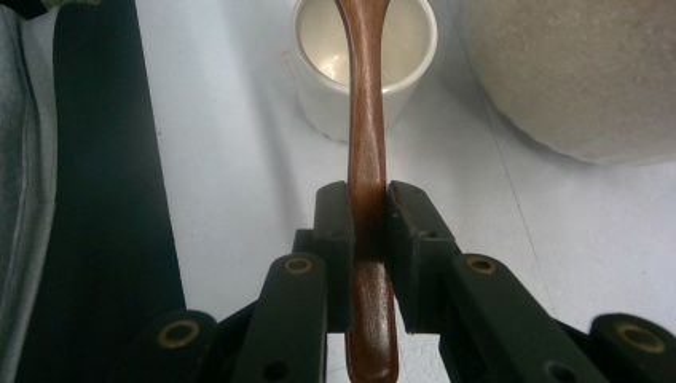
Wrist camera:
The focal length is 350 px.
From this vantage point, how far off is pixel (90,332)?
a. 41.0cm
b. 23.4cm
b
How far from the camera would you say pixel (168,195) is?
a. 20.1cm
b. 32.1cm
a
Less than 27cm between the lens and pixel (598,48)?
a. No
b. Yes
b
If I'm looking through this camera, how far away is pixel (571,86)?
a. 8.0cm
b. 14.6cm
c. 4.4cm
b
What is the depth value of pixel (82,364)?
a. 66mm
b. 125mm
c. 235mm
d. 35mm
c
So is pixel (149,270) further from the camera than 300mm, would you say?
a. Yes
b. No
b
